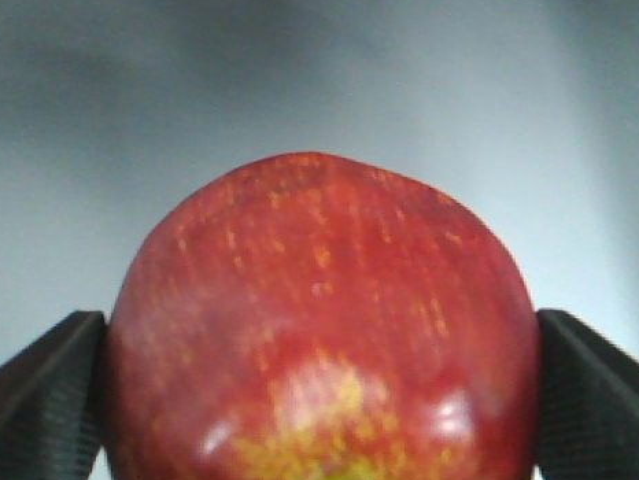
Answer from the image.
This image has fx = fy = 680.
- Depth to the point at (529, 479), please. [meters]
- Depth: 0.104 m.
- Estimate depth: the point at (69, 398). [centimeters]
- Its depth is about 10.1 cm.
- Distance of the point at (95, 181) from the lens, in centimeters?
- It's about 33.8 cm away.
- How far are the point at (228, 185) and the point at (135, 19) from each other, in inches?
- Roughly 10.1 in in a straight line.
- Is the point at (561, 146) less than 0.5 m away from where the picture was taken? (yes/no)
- Yes
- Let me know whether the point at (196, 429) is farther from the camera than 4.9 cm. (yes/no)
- Yes
